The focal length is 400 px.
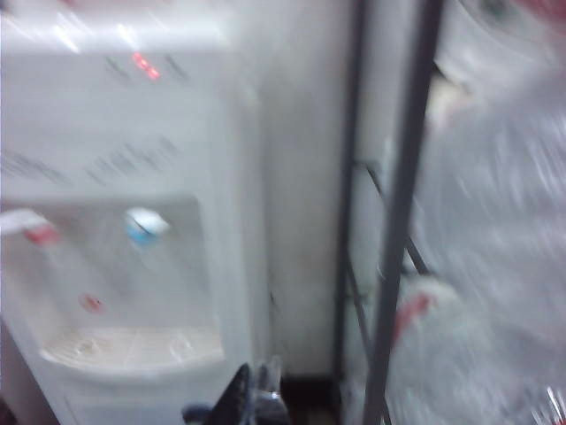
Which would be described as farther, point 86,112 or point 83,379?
point 83,379

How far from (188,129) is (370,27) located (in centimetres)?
35.3

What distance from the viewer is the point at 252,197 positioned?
45.3cm

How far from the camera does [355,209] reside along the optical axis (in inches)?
29.11

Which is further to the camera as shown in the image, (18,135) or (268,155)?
(268,155)

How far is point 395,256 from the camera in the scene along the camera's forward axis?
1.189ft

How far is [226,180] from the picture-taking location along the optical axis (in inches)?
15.03

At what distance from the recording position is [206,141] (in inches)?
14.23

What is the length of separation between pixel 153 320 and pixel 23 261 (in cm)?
16.7

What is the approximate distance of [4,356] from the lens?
613 millimetres

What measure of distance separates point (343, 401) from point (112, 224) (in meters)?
0.732

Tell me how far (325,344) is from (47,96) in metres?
0.769

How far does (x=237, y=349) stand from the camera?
0.502 metres

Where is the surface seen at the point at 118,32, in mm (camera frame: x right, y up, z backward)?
(-137, 145, -328)

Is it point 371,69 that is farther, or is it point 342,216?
point 342,216

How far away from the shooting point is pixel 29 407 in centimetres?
66.8

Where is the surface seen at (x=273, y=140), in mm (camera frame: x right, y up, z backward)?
(-24, 120, -678)
